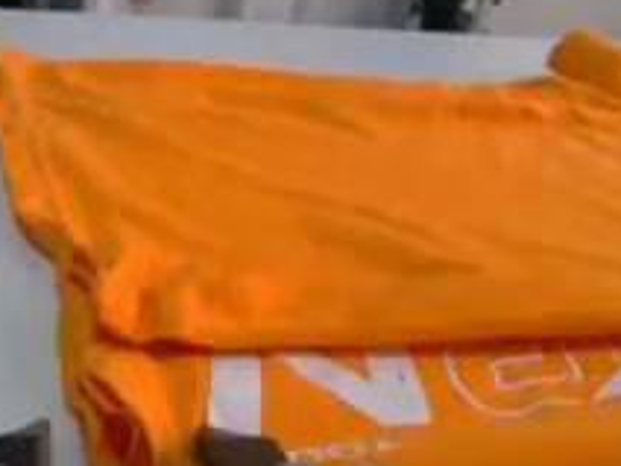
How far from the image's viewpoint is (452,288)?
13.24 inches

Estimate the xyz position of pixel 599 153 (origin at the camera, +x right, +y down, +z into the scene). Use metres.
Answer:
(0.132, -0.038, 0.501)

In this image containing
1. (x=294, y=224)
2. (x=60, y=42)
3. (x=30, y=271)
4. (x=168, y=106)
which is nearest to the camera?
(x=30, y=271)

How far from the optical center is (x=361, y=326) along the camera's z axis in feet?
0.979

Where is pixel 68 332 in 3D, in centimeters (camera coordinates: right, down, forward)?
(-6.7, 2.8, 26.3)

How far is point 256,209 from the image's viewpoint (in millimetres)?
368

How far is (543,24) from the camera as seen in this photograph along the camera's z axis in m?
2.302

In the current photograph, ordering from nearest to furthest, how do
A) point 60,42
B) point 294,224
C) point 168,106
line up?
point 294,224, point 168,106, point 60,42

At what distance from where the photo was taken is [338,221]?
0.368 meters

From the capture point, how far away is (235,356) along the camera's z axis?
0.276m

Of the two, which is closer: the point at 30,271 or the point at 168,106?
the point at 30,271

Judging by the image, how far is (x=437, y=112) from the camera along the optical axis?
1.655ft

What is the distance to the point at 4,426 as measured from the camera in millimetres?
229

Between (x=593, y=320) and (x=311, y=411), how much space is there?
0.107m

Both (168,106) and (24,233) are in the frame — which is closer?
(24,233)

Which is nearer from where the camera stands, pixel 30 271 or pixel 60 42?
pixel 30 271

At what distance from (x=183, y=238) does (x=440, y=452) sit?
0.407 ft

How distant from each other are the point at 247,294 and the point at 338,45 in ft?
1.121

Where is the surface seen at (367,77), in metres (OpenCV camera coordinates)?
(0.029, -0.087, 0.559)

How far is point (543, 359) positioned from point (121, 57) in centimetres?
30.4

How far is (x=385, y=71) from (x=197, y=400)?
0.362 meters

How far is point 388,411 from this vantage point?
0.876ft

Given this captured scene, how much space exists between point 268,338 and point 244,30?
0.366 meters
